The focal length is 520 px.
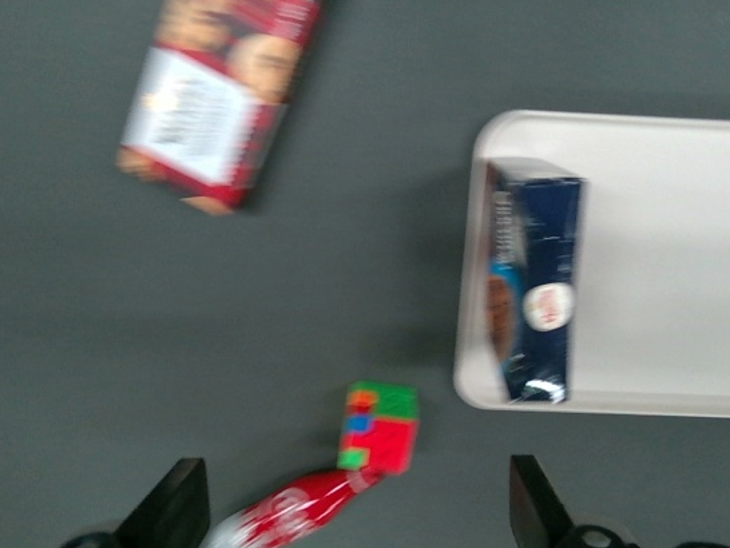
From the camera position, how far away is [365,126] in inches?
15.55

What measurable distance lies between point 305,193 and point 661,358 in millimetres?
329

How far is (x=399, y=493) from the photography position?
0.48 meters

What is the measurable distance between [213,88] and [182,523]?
0.31m

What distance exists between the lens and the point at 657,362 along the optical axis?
427 mm

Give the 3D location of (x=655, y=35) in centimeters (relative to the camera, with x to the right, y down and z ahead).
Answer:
(20.8, -17.0, 36.3)

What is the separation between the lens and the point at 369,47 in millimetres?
379

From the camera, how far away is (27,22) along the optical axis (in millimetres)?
393

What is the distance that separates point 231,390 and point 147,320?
0.311ft

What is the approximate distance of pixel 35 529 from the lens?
0.52 metres

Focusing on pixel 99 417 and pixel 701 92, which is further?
pixel 99 417

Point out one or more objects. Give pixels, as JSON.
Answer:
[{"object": "box", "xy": [538, 281]}]

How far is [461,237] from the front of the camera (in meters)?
0.41

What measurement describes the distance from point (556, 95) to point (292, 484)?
1.275ft

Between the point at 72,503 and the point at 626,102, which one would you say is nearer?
the point at 626,102

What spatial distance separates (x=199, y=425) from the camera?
0.48 m

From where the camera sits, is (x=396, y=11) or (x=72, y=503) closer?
(x=396, y=11)

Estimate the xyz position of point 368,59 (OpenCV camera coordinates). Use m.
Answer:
(0.003, -0.156, 0.382)
